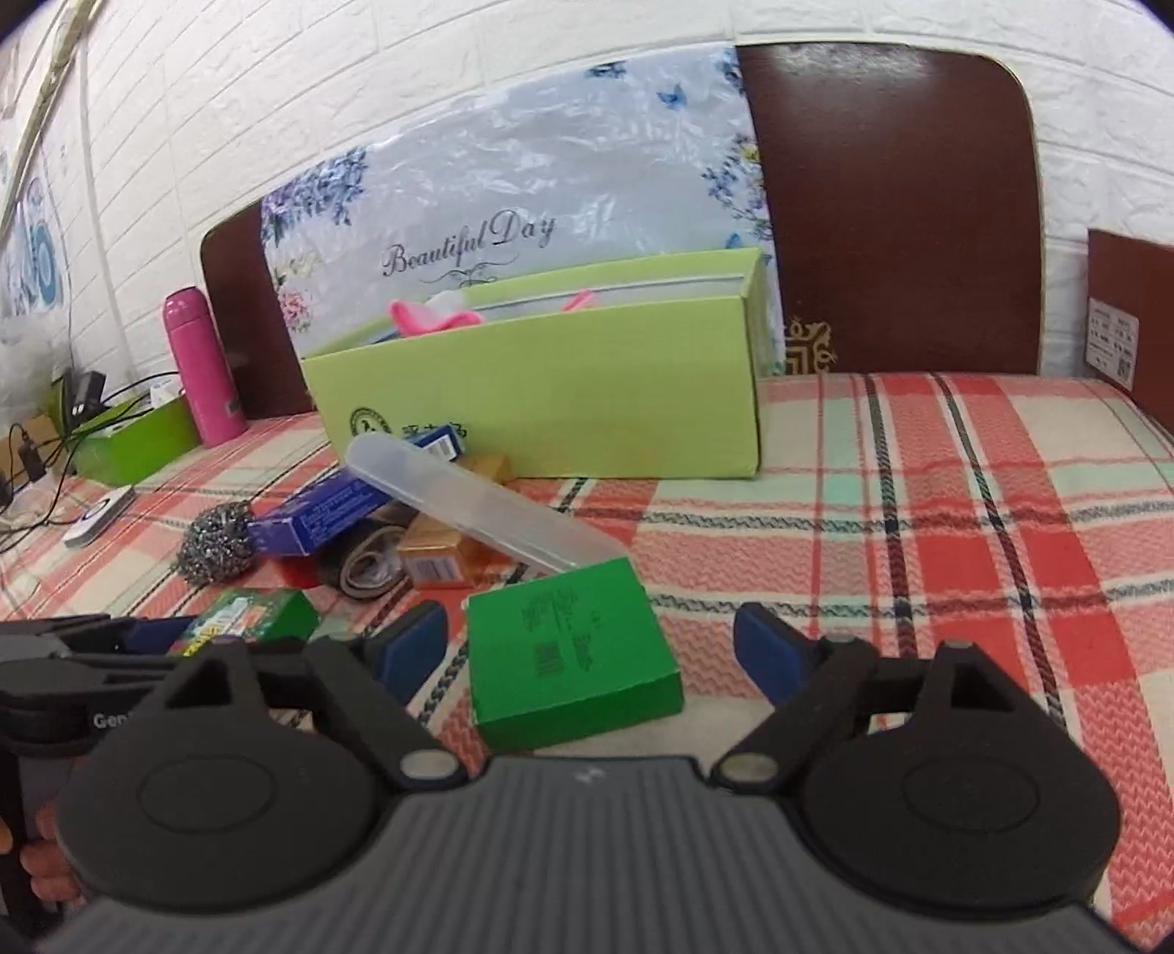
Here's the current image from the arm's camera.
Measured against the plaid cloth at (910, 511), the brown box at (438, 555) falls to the left in the image.
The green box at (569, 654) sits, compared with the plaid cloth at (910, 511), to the left in the photo.
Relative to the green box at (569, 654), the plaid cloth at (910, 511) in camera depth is farther.
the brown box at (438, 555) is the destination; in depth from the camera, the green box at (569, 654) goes farther
